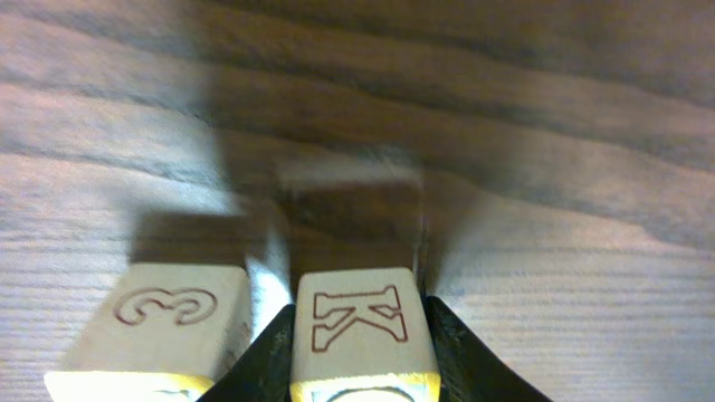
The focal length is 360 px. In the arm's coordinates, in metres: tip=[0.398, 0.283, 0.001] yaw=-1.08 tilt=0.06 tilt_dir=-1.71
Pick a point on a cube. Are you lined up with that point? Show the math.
Cube: at (363, 352)
Where the gripper would land: (352, 314)
Error right in the image ≈ 0.001 m
Error up in the image ≈ 0.013 m, ignoring height (the point only appears below the landing spot because of the viewpoint)
Image right, in the arm's axes = (cos(yaw), sin(yaw)) = (cos(-1.08), sin(-1.08)) = (0.471, -0.882)
Image up, in the arm's axes = (-sin(yaw), cos(yaw)) = (0.882, 0.471)
Move = error right × image right + error up × image up = 0.001 × (0.471, -0.882) + 0.013 × (0.882, 0.471) = (0.012, 0.005) m
Target = tip + move = (0.398, 0.283) + (0.012, 0.005) = (0.410, 0.288) m
Distance to move = √(0.012² + 0.005²) = 0.013 m
Lined up (within 0.02 m)? 0.013 < 0.02, so yes
